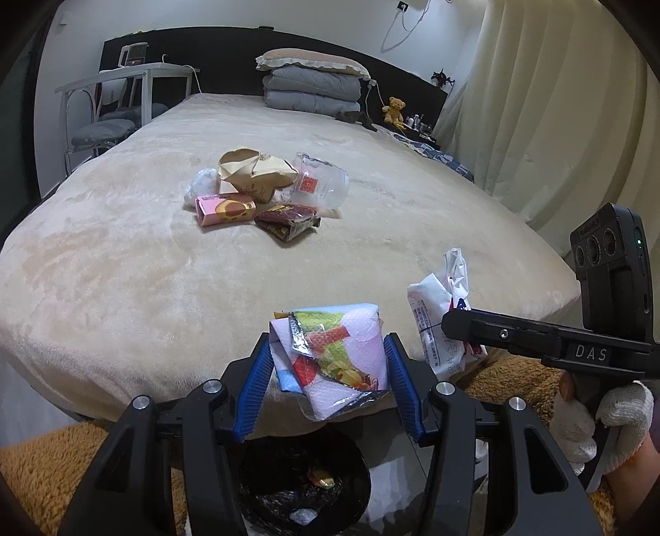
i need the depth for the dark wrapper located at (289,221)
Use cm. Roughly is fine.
25 cm
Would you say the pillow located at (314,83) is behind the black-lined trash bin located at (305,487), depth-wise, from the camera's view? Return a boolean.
True
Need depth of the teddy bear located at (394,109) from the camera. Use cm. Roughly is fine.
177 cm
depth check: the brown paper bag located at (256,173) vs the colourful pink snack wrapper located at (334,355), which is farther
The brown paper bag
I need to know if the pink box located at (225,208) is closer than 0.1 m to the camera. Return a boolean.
False
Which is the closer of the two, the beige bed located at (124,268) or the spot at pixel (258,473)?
The beige bed located at (124,268)
